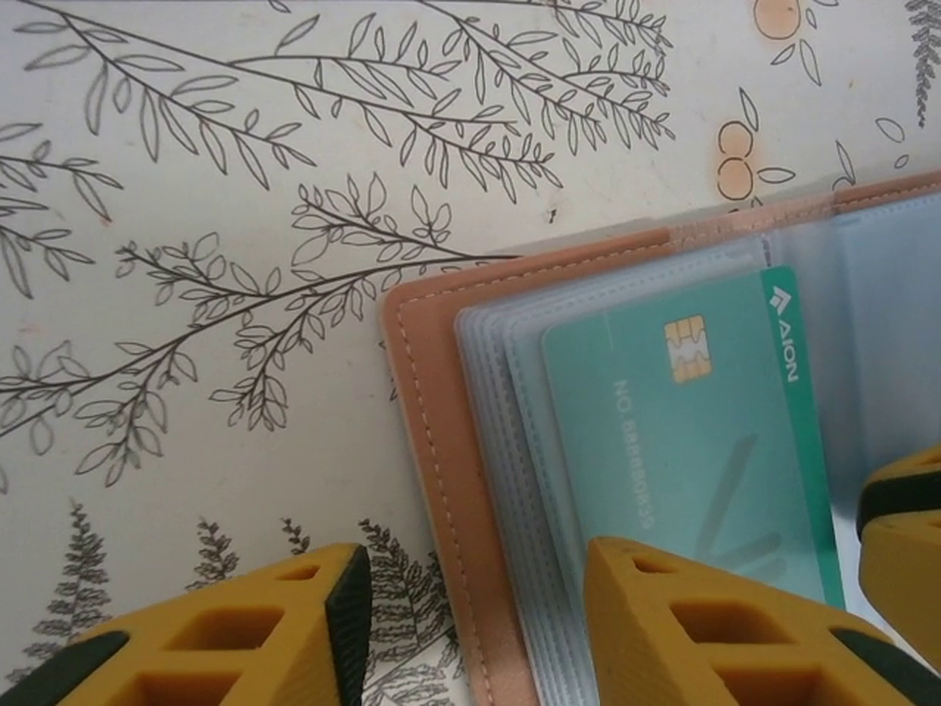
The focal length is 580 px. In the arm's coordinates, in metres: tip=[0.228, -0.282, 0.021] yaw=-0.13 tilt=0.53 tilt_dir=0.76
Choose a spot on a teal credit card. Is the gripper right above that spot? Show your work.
Teal credit card: pixel (684, 441)
Where the gripper would land: (454, 545)
Offset right in the image ~ 0.041 m
Offset up in the image ~ 0.017 m
Image right, in the arm's axes = (cos(yaw), sin(yaw)) = (cos(-0.13), sin(-0.13)) = (0.992, -0.130)
Image up, in the arm's axes = (-sin(yaw), cos(yaw)) = (0.130, 0.992)
Move = offset right * image right + offset up * image up = 0.041 * (0.992, -0.130) + 0.017 * (0.130, 0.992) = (0.043, 0.012) m
New position = tip + move = (0.228, -0.282) + (0.043, 0.012) = (0.271, -0.270) m
Length of the move = sqrt(0.043**2 + 0.012**2) = 0.045 m
Lined up (within 0.02 m)? 0.045 >= 0.02, so no
